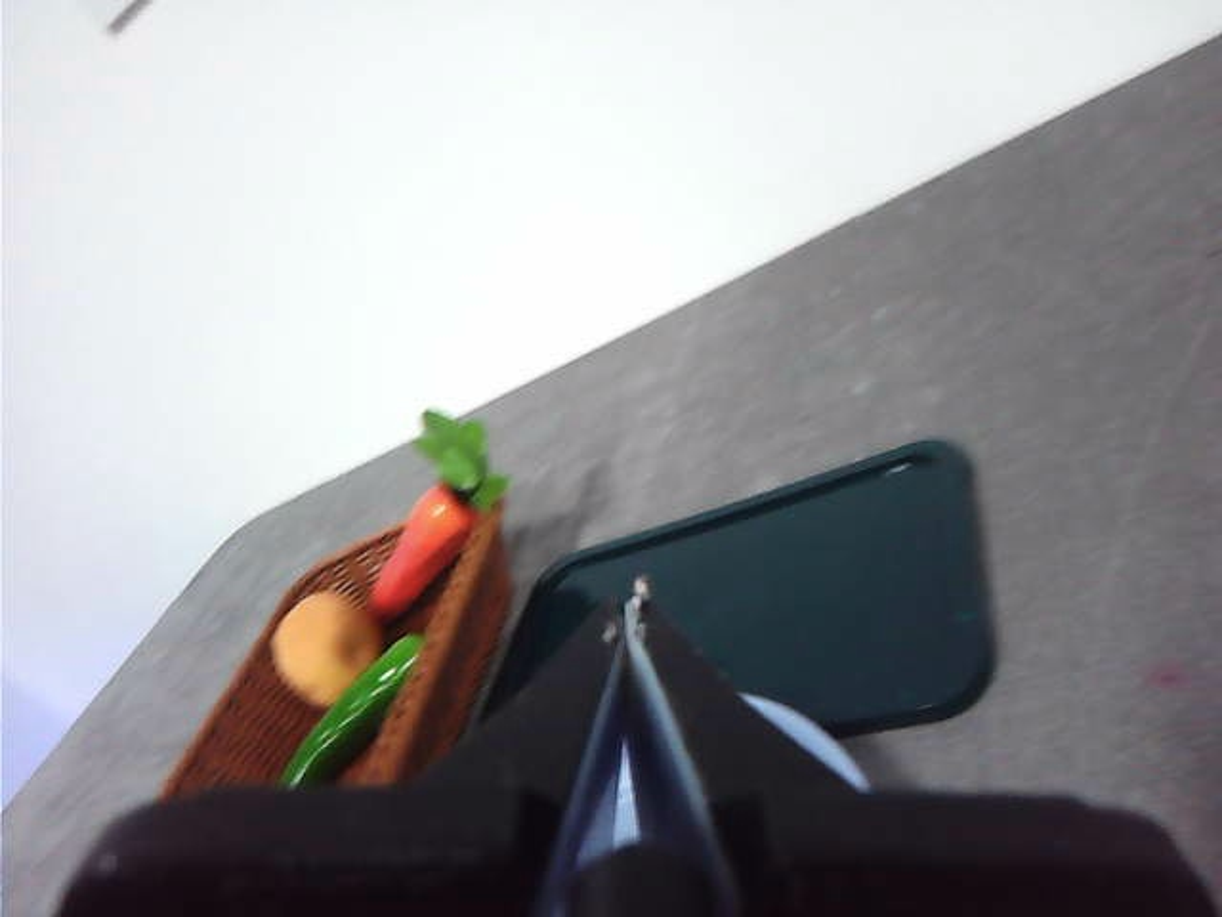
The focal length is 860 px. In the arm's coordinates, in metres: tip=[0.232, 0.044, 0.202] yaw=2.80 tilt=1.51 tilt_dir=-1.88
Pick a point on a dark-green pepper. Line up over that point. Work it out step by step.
Dark-green pepper: pixel (358, 713)
Spot straight below the gripper: below the picture
Gap right in the picture: about -0.258 m
Gap up in the picture: about 0.278 m
Picture right, in the arm's axes = (cos(yaw), sin(yaw)) = (cos(2.80), sin(2.80)) = (-0.942, 0.335)
Picture up, in the arm's axes = (-sin(yaw), cos(yaw)) = (-0.335, -0.942)
Move = gap right * picture right + gap up * picture up = -0.258 * (-0.942, 0.335) + 0.278 * (-0.335, -0.942) = (0.150, -0.348) m
Target = tip + move = (0.232, 0.044) + (0.150, -0.348) = (0.382, -0.304) m
Distance to move = sqrt(0.150^2 + (-0.348)^2) = 0.379 m
Already lined up (within 0.02 m)? 0.379 >= 0.02, so no
